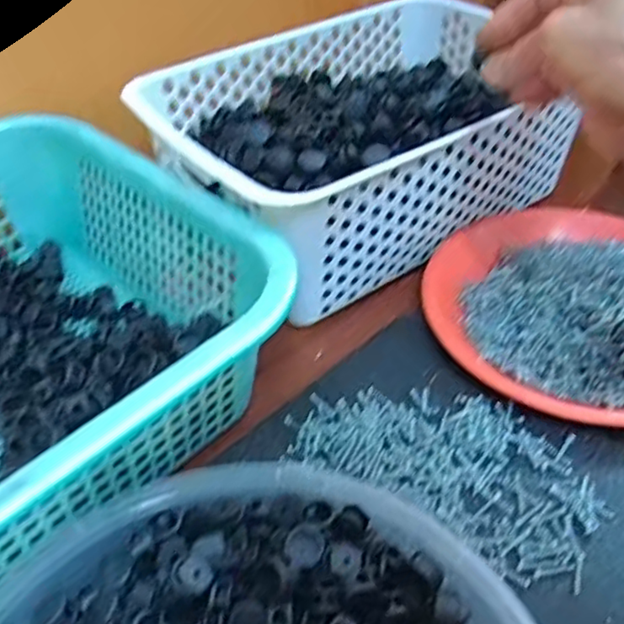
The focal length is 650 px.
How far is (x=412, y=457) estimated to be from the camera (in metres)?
0.342

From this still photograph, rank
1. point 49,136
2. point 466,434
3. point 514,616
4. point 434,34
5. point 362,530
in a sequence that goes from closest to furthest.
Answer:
point 514,616 < point 362,530 < point 466,434 < point 49,136 < point 434,34

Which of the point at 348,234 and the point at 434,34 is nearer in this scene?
the point at 348,234

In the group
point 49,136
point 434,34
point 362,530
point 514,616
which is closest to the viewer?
point 514,616

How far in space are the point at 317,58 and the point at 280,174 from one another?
19.3 cm

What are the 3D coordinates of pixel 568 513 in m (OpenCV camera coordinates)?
(0.125, 0.099, 0.317)

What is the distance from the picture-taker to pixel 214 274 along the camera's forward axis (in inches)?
15.08

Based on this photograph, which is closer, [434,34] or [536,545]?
[536,545]

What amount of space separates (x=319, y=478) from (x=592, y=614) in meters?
0.134

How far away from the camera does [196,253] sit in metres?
0.391

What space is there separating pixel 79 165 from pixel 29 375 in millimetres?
154

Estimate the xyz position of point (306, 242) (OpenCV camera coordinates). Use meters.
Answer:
(-0.003, -0.040, 0.378)

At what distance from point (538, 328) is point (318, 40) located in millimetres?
303

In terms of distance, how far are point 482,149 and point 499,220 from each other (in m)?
0.077

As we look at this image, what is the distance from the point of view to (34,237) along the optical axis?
489 mm

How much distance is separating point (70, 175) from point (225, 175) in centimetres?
14.8

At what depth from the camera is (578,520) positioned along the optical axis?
12.38 inches

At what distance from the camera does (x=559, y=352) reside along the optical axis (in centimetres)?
38.2

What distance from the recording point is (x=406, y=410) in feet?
1.203

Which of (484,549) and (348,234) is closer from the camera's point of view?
(484,549)

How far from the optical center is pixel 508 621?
25.5 cm

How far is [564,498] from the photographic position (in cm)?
32.5

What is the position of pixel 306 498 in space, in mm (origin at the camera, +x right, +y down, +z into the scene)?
(-3, 86, 301)
